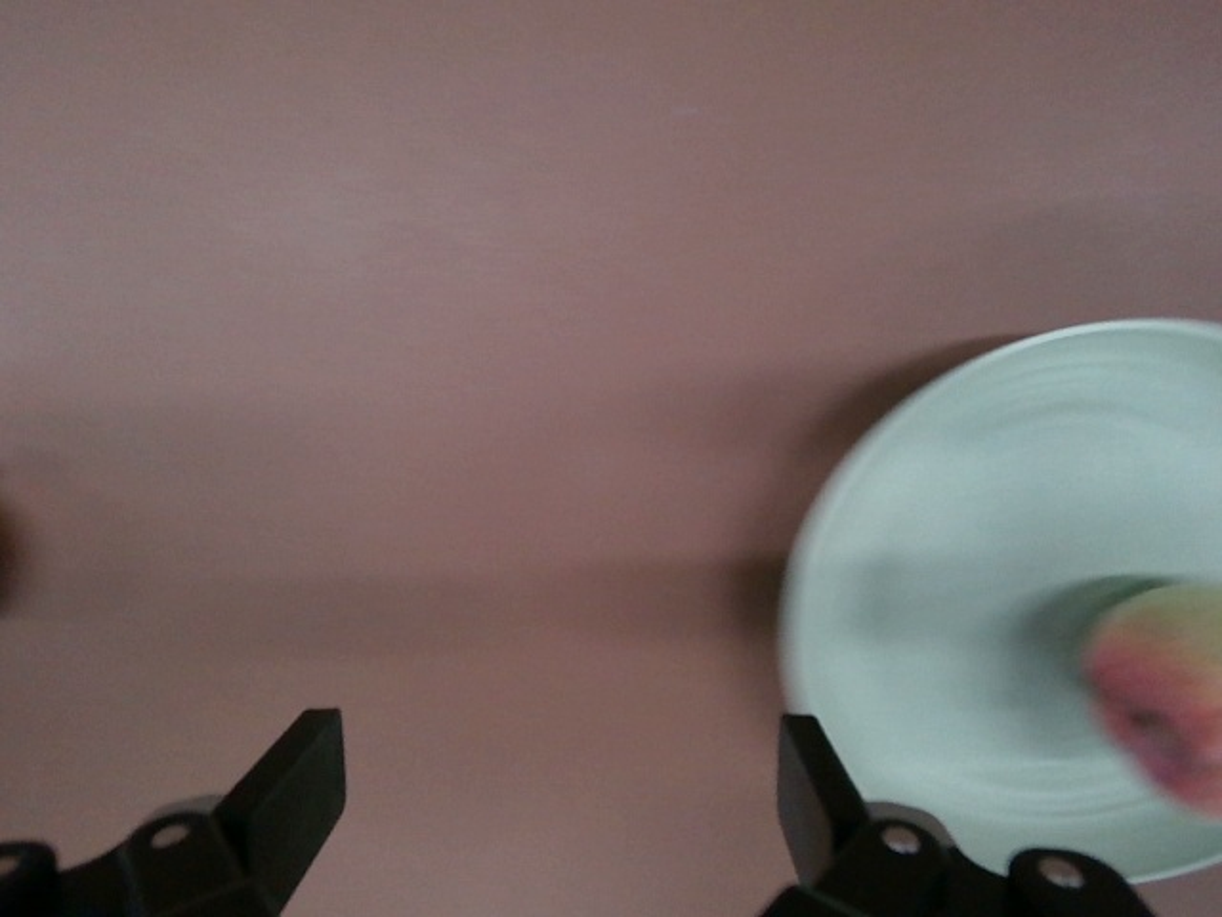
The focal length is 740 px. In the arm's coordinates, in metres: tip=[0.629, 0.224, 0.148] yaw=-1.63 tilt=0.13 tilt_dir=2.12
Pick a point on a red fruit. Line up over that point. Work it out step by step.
Red fruit: at (1152, 660)
Where the gripper would land: (623, 538)
Gap right in the image ≈ 0.189 m
Gap up in the image ≈ -0.028 m
Image right, in the arm's axes = (cos(yaw), sin(yaw)) = (cos(-1.63), sin(-1.63)) = (-0.059, -0.998)
Image up, in the arm's axes = (-sin(yaw), cos(yaw)) = (0.998, -0.059)
Move = gap right * image right + gap up * image up = 0.189 * (-0.059, -0.998) + (-0.028) * (0.998, -0.059) = (-0.039, -0.187) m
Goal = tip + move = (0.629, 0.224) + (-0.039, -0.187) = (0.590, 0.037) m
Length of the move = sqrt((-0.039)^2 + (-0.187)^2) = 0.191 m
Lined up to begin with (within 0.02 m)? 0.191 >= 0.02, so no
